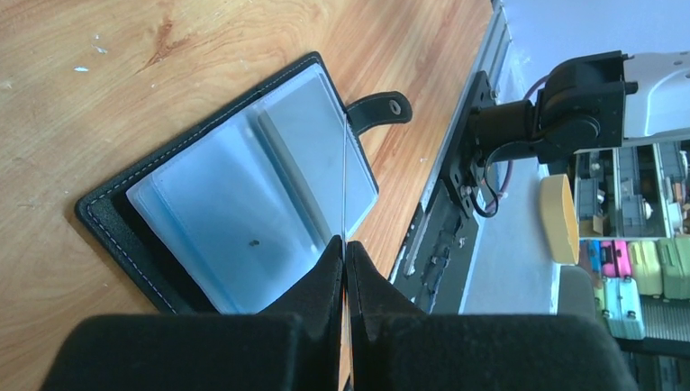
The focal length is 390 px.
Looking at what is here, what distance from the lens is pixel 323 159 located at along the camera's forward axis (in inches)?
8.61

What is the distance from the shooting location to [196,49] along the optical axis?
0.17 m

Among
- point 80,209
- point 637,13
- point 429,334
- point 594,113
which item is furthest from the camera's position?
point 637,13

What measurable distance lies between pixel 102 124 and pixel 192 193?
0.04 metres

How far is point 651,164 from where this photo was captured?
403.4cm

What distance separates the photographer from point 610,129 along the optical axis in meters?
0.34

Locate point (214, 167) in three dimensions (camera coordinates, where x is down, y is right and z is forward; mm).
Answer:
(-12, -54, 163)

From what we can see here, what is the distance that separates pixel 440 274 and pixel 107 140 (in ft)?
0.93

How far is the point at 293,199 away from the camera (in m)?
0.20

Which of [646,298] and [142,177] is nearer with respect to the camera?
[142,177]

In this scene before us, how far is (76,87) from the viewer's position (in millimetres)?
134

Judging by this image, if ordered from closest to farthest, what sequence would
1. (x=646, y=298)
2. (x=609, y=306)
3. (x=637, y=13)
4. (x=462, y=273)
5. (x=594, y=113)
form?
(x=594, y=113) → (x=462, y=273) → (x=637, y=13) → (x=609, y=306) → (x=646, y=298)

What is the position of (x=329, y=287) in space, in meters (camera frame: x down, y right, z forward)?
(0.022, -0.004, 0.094)

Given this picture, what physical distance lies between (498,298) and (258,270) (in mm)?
394

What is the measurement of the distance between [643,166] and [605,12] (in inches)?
175.60

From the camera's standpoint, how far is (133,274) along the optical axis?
0.454ft

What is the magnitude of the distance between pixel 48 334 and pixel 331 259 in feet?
0.31

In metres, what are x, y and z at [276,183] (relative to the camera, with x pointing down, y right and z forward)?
(-0.006, -0.033, 0.191)

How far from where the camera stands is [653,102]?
0.32 meters

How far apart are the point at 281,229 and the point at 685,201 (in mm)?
4777

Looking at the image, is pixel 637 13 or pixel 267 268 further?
pixel 637 13

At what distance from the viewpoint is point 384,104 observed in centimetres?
23.4

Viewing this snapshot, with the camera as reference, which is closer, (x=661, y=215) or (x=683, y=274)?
(x=683, y=274)
